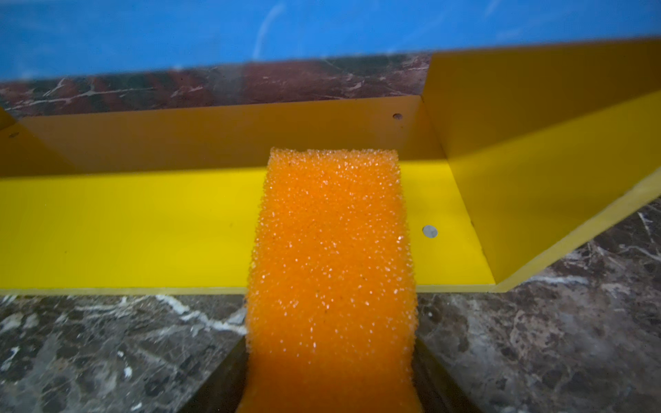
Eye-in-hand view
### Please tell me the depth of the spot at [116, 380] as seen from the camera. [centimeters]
13.4cm

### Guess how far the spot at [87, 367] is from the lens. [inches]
5.4in

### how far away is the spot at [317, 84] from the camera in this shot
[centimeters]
30.9cm

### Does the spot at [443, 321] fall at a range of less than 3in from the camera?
No

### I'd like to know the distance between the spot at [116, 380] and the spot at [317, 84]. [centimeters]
32.6cm

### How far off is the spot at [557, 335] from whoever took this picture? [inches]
5.2in

